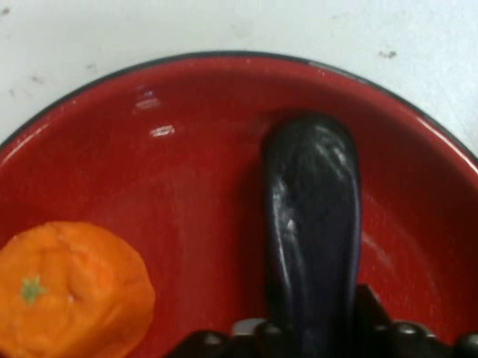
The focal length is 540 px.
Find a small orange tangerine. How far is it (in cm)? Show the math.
Position in the image: (63, 300)
Endpoints: (1, 354), (130, 245)
Span in the image = √((130 − 1)² + (354 − 245)²) = 169 px
Physical span ≈ 6.3 cm
Distance = focal length × physical span ÷ span in the image = 540 × 6.3 ÷ 169 = 20.1 cm
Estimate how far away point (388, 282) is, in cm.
22.4
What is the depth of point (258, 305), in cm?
22.8
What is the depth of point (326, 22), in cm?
24.4
